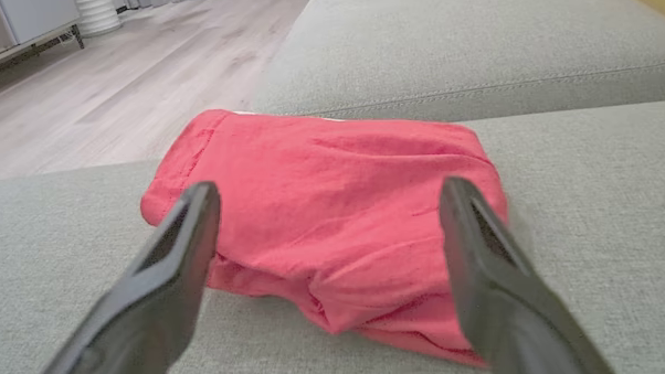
Query: Please verify whether the lens is less than 0.5 m from the folded garment at <333, 214>. Write 1 for yes and 0 for no.
Result: 1
Query: How far from the camera would you say the point at <166, 99> is (metres)?
Result: 1.889 m
Query: How far from the camera would you say the point at <141, 4> is (metres)?
Result: 3.929 m
